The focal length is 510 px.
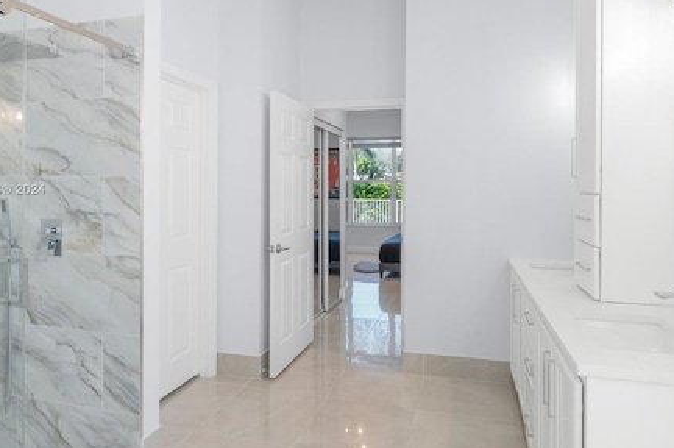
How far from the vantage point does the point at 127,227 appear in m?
2.50

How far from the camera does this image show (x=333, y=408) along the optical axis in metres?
3.27

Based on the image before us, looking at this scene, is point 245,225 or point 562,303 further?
point 245,225

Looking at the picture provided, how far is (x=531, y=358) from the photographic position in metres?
2.47

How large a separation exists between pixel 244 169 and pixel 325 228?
6.08 feet

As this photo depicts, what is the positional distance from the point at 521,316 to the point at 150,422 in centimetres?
204

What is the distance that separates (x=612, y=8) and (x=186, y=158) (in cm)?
266

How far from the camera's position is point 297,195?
13.5 ft

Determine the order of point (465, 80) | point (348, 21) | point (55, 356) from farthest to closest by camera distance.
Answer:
point (348, 21), point (465, 80), point (55, 356)

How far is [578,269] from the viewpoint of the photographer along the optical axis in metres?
2.60

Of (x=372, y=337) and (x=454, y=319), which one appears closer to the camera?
(x=454, y=319)

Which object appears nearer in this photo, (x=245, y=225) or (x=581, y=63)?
(x=581, y=63)

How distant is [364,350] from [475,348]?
0.98 meters

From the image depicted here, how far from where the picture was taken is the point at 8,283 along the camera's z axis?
100 inches

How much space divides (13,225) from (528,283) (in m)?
2.62

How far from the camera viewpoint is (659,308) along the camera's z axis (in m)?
2.21

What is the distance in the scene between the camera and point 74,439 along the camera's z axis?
263cm

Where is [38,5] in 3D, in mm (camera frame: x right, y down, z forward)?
(-1540, -1129, 2589)

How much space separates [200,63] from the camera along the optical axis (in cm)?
347

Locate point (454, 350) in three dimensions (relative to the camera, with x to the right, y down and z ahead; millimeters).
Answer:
(871, 924, 3831)

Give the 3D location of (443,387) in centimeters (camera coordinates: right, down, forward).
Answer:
(74, 113, 362)

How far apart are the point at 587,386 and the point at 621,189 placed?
1.10 meters

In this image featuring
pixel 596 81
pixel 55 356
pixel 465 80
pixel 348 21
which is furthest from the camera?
pixel 348 21
